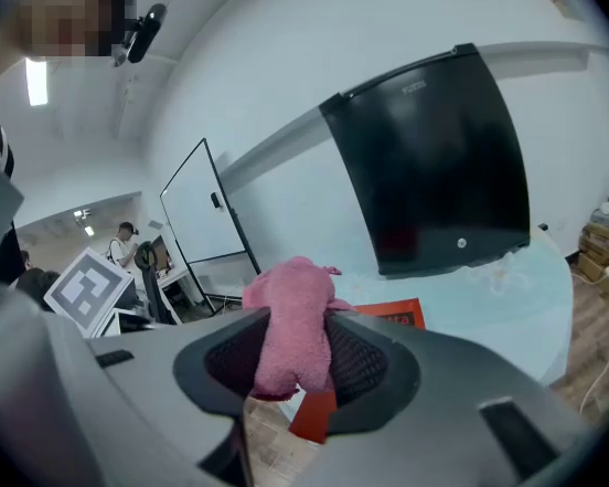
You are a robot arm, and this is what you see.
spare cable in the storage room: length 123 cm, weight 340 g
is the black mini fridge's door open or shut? shut
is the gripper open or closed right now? closed on a pink fuzzy thing
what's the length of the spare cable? 123 cm
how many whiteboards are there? just one
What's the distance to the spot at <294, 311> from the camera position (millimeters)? 98 millimeters
